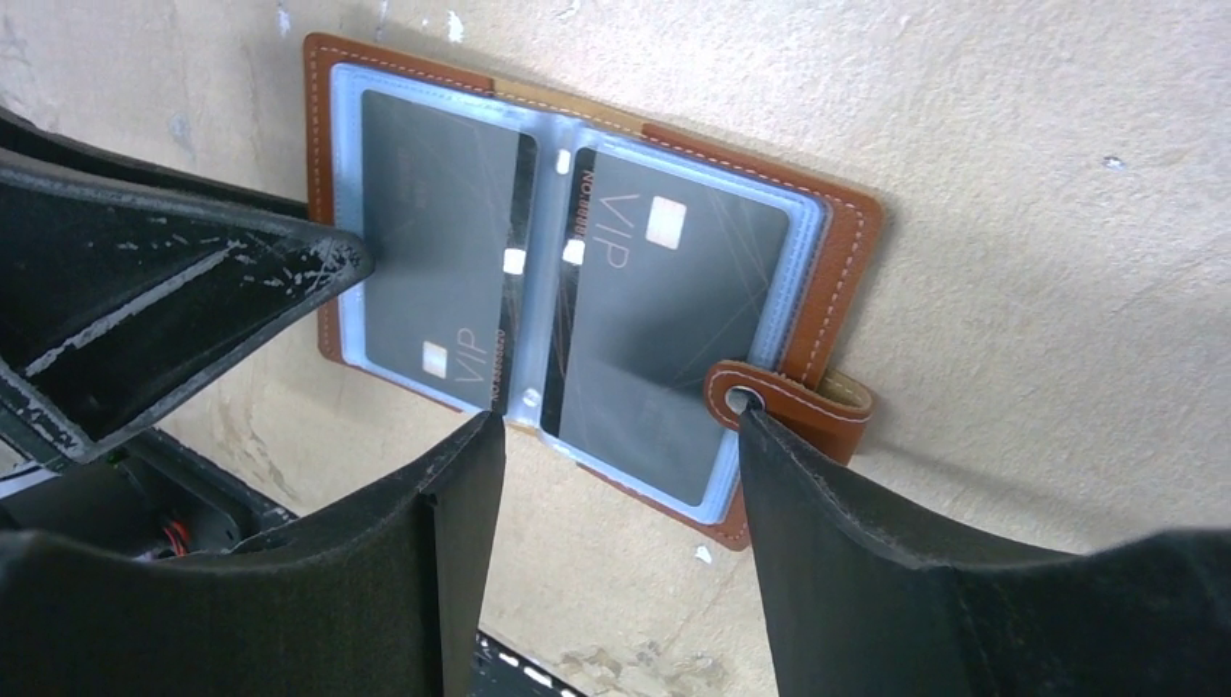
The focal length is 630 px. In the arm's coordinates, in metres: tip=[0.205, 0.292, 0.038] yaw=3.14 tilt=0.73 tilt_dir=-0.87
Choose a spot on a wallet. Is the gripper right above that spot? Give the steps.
Wallet: pixel (545, 349)
Spot straight below the gripper: (656, 395)
Offset right in the image ≈ -0.035 m
Offset up in the image ≈ 0.007 m
Image right, in the arm's axes = (cos(yaw), sin(yaw)) = (cos(3.14), sin(3.14)) = (-1.000, 0.002)
Image up, in the arm's axes = (-sin(yaw), cos(yaw)) = (-0.002, -1.000)
Move = offset right · image right + offset up · image up = -0.035 · (-1.000, 0.002) + 0.007 · (-0.002, -1.000) = (0.035, -0.007) m
Goal = tip + move = (0.205, 0.292) + (0.035, -0.007) = (0.240, 0.285) m
Length of the move = √(0.035² + (-0.007)²) = 0.036 m
Lined up (within 0.02 m)? 0.036 ≥ 0.02, so no
